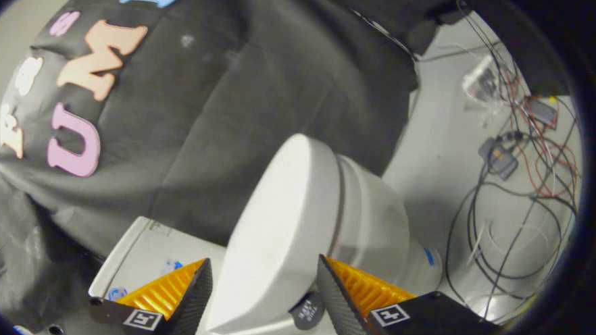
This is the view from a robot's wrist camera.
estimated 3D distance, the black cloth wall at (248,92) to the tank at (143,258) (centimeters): 63.7
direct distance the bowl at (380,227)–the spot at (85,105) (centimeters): 95.3
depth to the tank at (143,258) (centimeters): 38.6
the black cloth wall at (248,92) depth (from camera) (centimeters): 67.6
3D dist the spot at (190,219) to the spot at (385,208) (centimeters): 69.0
